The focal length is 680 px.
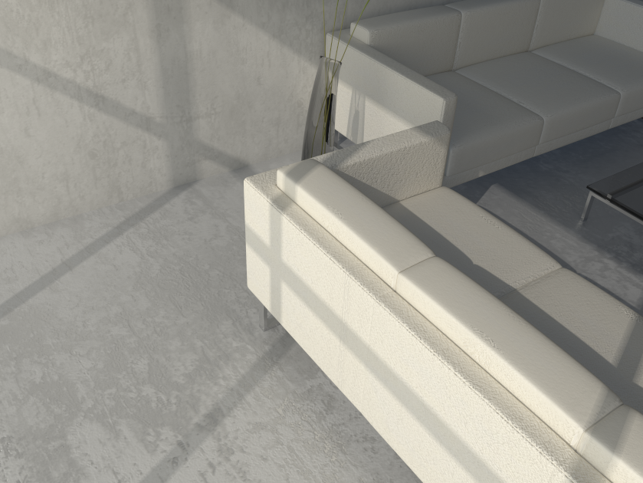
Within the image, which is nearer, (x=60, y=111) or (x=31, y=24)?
(x=31, y=24)

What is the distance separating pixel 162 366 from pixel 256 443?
0.44 meters

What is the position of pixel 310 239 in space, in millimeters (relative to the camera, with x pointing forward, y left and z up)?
(1847, 31, 5)

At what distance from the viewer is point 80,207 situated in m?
2.90

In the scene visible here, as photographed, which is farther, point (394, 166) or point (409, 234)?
point (394, 166)

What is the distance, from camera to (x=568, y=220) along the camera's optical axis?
9.94 feet

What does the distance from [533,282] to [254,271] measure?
89 centimetres

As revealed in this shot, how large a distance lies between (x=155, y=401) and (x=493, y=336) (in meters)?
1.14

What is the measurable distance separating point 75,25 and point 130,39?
212mm

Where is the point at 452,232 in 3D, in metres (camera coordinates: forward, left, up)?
(2.25, -0.44, 0.03)

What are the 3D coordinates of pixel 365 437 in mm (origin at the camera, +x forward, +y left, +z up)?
(2037, -132, -592)

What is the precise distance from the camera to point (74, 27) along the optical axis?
8.23 ft

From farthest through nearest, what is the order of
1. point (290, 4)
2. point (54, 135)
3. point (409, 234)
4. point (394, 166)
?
1. point (290, 4)
2. point (54, 135)
3. point (394, 166)
4. point (409, 234)

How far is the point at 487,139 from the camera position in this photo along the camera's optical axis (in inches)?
113

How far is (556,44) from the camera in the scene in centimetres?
375

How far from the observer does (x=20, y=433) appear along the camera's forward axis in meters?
2.01

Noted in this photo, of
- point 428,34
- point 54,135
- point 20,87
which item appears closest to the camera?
point 20,87

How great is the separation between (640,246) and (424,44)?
1.34 m

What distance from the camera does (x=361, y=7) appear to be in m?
3.19

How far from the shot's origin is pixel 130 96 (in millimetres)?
2768

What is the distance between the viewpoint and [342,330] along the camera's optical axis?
72.7 inches

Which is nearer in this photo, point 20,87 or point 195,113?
point 20,87

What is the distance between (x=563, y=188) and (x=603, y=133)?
0.71 metres
